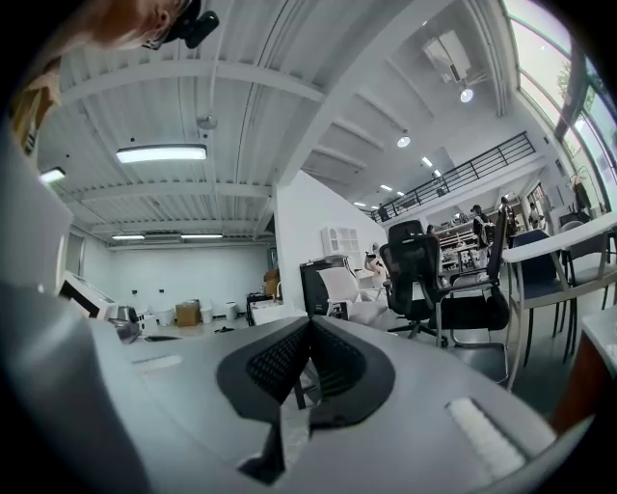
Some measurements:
How far back from the lens is the surface at <305, 204>?
A: 6.84 meters
B: 3.49 meters
B
Guess how far the surface at <369, 229> is from the lens.
A: 9.05 meters
B: 4.46 meters
C: 2.20 meters
D: 1.09 meters
B
depth of the surface at <290, 154>
A: 0.54 meters
B: 3.07 meters
C: 0.97 meters
D: 1.72 meters
D
ok so the surface at <410, 204> and the surface at <281, 194>, which one is further away from the camera in this shot
A: the surface at <410, 204>
B: the surface at <281, 194>
A
Which is closer to where the photo was taken from, the surface at <249, 205> or the surface at <253, 179>?
A: the surface at <249, 205>
B: the surface at <253, 179>
B
Measure the surface at <290, 154> to the surface at <253, 179>, straight line.
A: 0.21 meters
B: 1.02 meters
C: 0.60 meters
D: 0.36 meters
B
